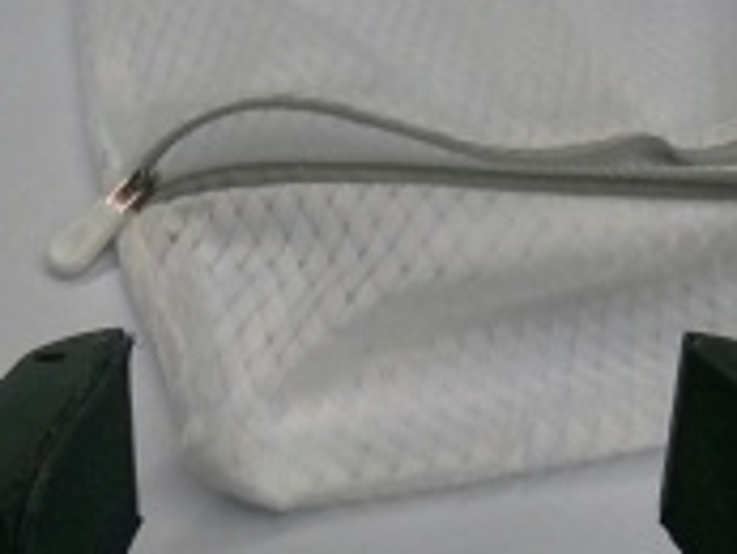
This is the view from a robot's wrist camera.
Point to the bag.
(607,14)
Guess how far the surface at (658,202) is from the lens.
239mm
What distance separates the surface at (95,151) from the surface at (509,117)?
111mm
